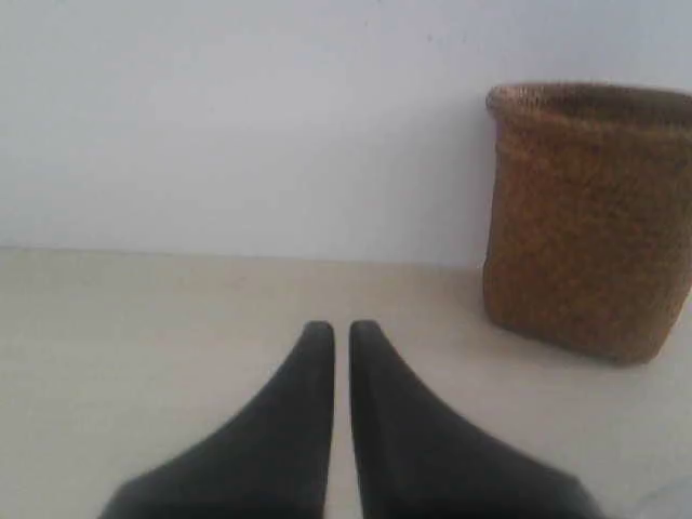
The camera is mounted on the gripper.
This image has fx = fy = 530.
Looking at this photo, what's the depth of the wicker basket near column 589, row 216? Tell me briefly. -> 0.457 meters.
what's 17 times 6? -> 17 times 6 is 102.
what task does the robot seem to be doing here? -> The task isn't clear from this view, as the gripper is just over a mostly bare surface with nothing visibly held.
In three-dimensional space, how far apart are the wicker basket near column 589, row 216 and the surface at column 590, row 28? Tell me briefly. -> Roughly 0.239 meters.
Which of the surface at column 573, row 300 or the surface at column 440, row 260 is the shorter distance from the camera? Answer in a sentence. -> The surface at column 573, row 300 sits closer.
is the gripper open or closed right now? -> It's nearly closed, with just a narrow gap between the fingertips.
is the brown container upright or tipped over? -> Upright, open at the top.
